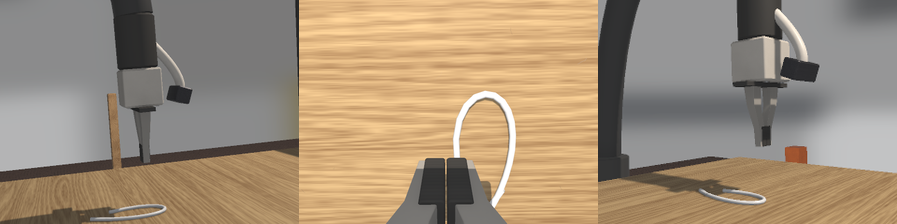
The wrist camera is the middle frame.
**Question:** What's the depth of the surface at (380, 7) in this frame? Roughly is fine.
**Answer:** roughly 136 mm

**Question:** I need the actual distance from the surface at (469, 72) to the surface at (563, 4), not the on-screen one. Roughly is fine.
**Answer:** roughly 71 mm

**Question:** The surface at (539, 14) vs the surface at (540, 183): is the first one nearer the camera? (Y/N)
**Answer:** Y

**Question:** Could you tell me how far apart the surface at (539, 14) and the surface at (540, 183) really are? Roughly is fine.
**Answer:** roughly 128 mm

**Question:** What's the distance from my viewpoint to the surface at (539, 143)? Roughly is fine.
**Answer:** roughly 165 mm

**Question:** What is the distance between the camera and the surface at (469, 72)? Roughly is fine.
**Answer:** roughly 148 mm

